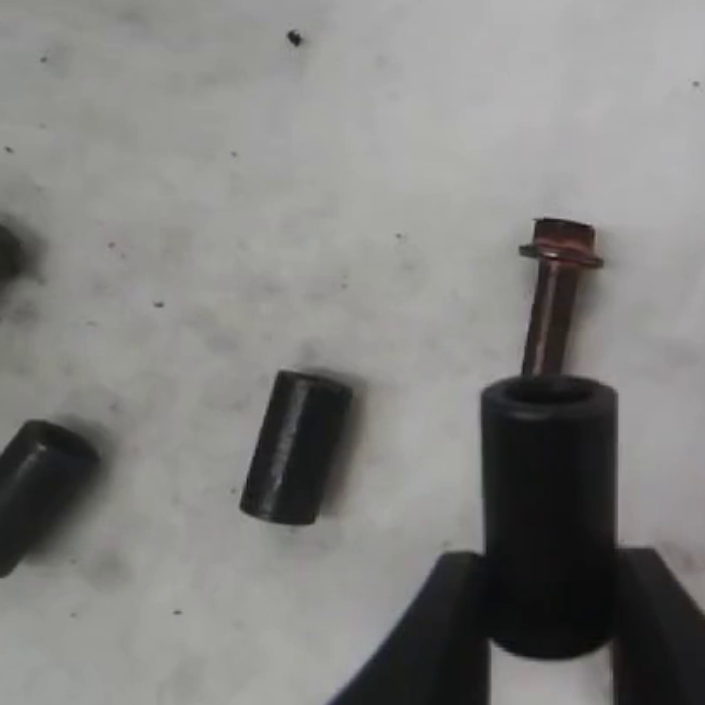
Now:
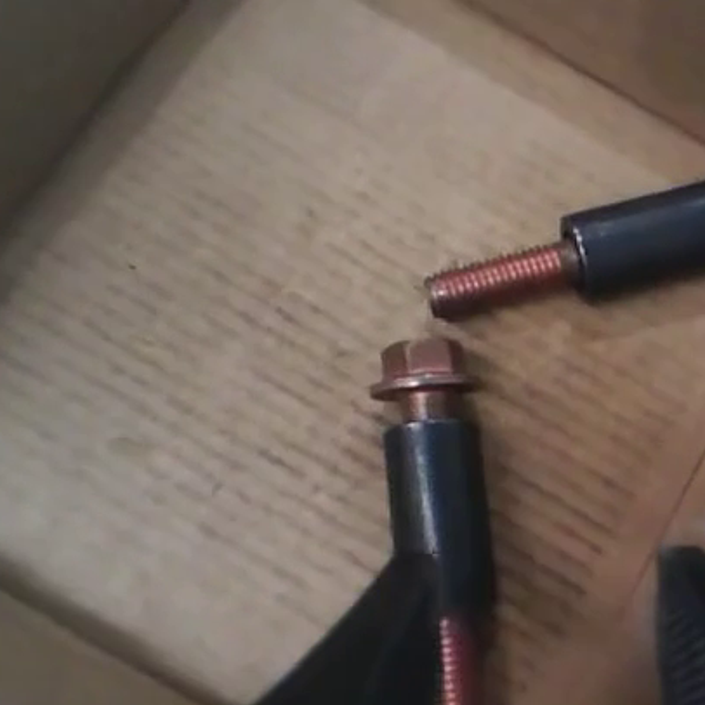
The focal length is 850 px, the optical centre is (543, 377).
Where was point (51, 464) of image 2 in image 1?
out of view
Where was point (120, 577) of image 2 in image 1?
out of view
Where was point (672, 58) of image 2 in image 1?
out of view
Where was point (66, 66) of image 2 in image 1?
out of view
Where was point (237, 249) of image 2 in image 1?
out of view
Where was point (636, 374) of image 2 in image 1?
out of view
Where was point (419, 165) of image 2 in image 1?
out of view
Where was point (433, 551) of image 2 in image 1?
on the gripper
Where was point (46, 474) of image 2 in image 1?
out of view
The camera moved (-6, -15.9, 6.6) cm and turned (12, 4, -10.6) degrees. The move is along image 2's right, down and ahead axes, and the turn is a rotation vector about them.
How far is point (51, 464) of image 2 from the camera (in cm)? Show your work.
Match in image 1: out of view, so can't triangulate
Depth ≈ 15.8 cm
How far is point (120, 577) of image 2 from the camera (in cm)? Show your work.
Match in image 1: out of view, so can't triangulate
Depth ≈ 15.6 cm
